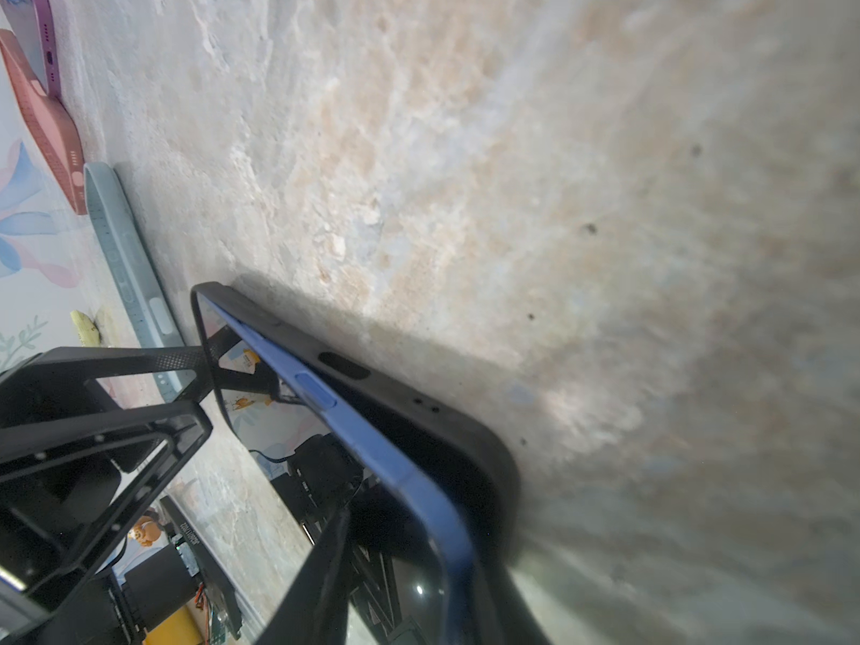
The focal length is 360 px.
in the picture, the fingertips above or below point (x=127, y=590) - above
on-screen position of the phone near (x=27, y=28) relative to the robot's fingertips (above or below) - above
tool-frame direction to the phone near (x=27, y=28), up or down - up
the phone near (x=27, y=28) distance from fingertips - 37.1 cm
